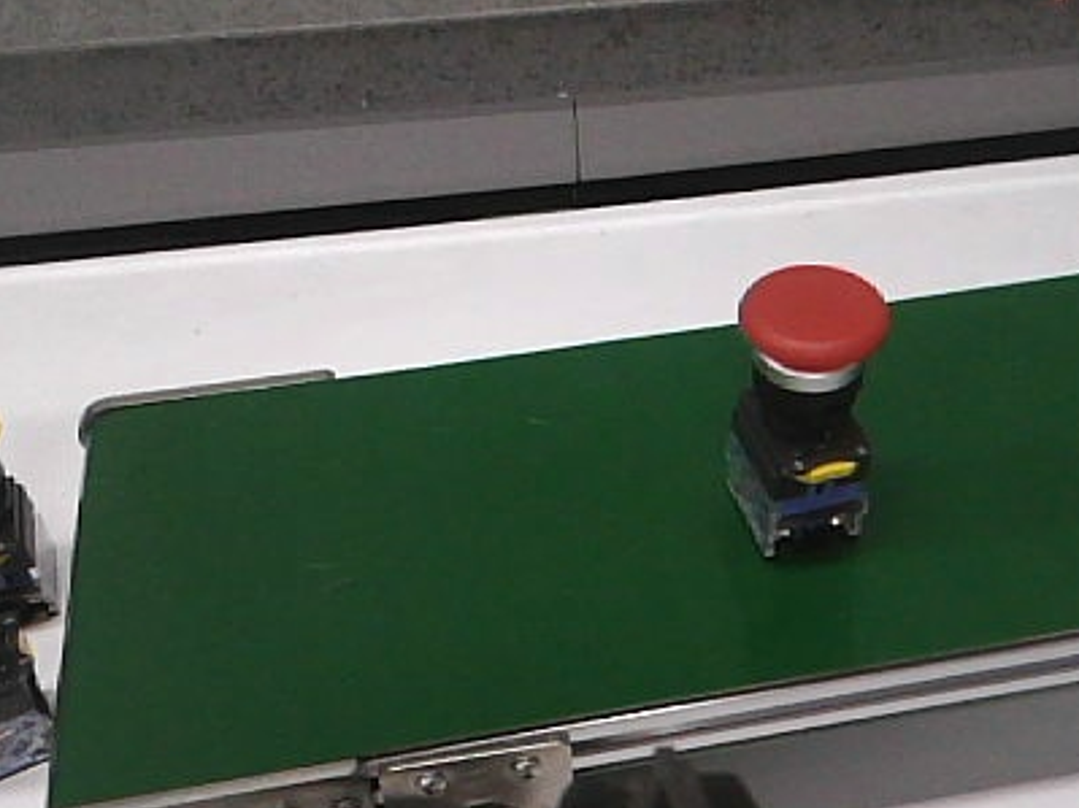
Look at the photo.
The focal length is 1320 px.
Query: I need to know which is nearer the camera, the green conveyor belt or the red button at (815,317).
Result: The red button
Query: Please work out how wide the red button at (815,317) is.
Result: 0.036 meters
